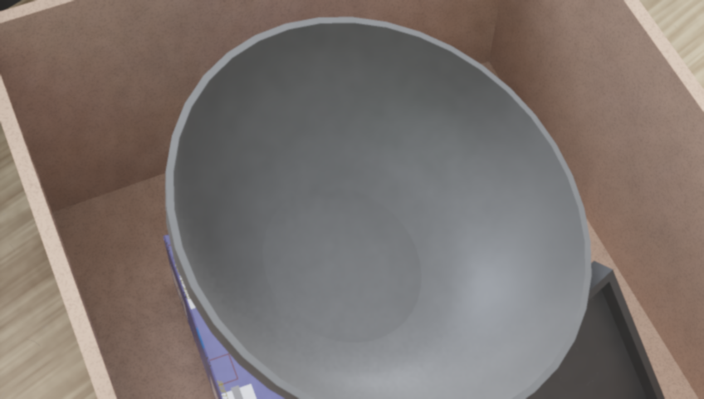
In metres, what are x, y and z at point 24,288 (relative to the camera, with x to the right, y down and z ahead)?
(-0.185, 0.050, 0.692)

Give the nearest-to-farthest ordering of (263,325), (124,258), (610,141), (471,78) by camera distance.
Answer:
(263,325) → (471,78) → (610,141) → (124,258)

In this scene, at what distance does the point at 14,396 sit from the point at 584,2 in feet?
1.201

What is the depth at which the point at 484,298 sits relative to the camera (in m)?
0.560

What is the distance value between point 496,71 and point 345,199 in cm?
23.6

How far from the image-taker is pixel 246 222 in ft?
1.789

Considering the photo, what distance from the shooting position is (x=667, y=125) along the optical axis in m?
0.590

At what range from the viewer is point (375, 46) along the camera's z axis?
56.0cm

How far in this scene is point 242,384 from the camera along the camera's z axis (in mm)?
605

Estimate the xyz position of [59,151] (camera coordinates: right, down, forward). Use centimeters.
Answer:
(-16.1, -2.6, 67.2)

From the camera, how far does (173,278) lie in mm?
681

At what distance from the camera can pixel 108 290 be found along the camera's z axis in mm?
689

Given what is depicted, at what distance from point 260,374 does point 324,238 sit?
0.111 m

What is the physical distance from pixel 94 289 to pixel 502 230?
24.9 centimetres

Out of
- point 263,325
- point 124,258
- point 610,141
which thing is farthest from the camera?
point 124,258

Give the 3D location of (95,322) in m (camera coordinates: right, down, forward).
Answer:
(-0.142, 0.068, 0.678)

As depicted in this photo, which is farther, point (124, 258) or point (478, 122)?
point (124, 258)

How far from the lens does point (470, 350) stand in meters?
0.543

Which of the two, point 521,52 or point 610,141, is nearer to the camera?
point 610,141

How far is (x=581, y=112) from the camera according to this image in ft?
2.219

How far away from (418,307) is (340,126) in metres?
0.092

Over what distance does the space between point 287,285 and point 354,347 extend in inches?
1.57
